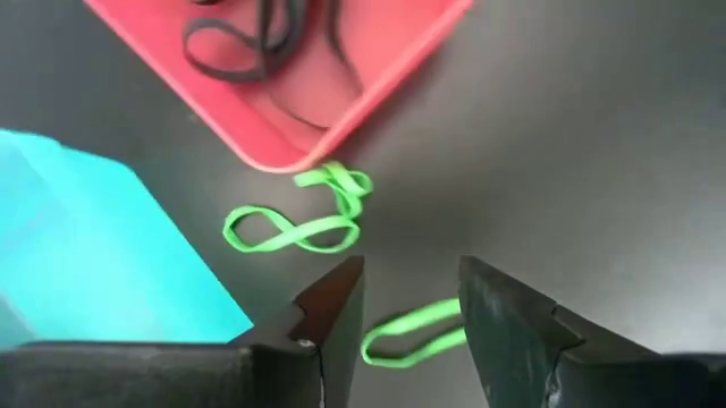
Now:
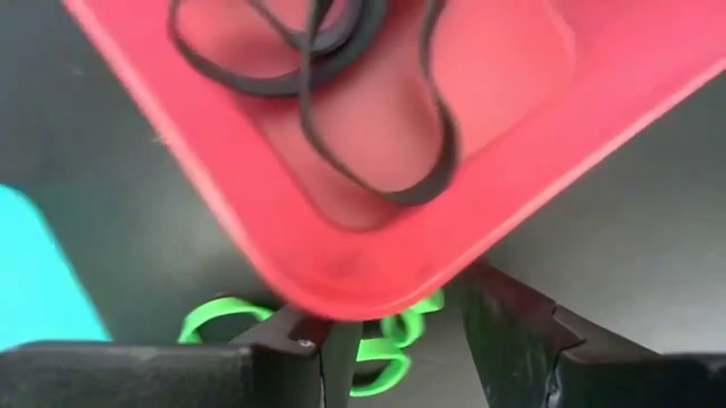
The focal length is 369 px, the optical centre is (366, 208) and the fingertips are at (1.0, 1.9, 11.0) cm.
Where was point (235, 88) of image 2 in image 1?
[226, 80]
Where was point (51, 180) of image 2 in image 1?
[136, 154]
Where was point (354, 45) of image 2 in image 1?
[291, 41]
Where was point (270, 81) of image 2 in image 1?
[245, 71]
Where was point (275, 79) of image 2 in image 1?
[247, 70]
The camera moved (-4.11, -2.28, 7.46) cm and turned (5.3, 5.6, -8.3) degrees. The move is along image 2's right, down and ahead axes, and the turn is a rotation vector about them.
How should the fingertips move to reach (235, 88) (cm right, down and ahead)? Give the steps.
Match in image 1: (226, 80)
Lens distortion: small
Corrected for the turn = (226, 80) rotated by (-5.3, -5.6, 8.3) degrees = (206, 91)
Parallax in x = 206 - 235 = -29 px
Pixels from centre = 206 - 366 = -160 px
Depth = (focal length * move right - pixels from centre * move ahead) / parallax = (369 * (-4.11) - (-160) * 7.46) / (-29) = (-1516.59 - (-1193.6)) / (-29) = -322.99 / (-29) = 11.1 cm
Right of the camera = (x - centre x) * depth / focal length = (235 - 366) * 11.1 / 369 = -3.9 cm
Down from the camera = (y - centre y) * depth / focal length = (88 - 208) * 11.1 / 369 = -3.6 cm
Offset = (right, down, depth) - fingertips = (-3.9, -3.6, 11.1) - (1.0, 1.9, 11.0) = (-4.9, -5.5, 0.1) cm
Would closing now pinch that exact spot? no
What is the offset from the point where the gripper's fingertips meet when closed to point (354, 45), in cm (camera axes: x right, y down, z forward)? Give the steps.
Match in image 1: (291, 41)
Lens distortion: small
Corrected for the turn = (291, 41) rotated by (-5.3, -5.6, 8.3) degrees = (279, 66)
Parallax in x = 279 - 354 = -75 px
Pixels from centre = 279 - 366 = -87 px
Depth = (focal length * move right - pixels from centre * move ahead) / parallax = (369 * (-4.11) - (-87) * 7.46) / (-75) = (-1516.59 - (-649.02)) / (-75) = -867.57 / (-75) = 11.6 cm
Right of the camera = (x - centre x) * depth / focal length = (354 - 366) * 11.6 / 369 = -0.4 cm
Down from the camera = (y - centre y) * depth / focal length = (45 - 208) * 11.6 / 369 = -5.1 cm
Offset = (right, down, depth) - fingertips = (-0.4, -5.1, 11.6) - (1.0, 1.9, 11.0) = (-1.4, -7.0, 0.6) cm
Would closing now pinch that exact spot? no
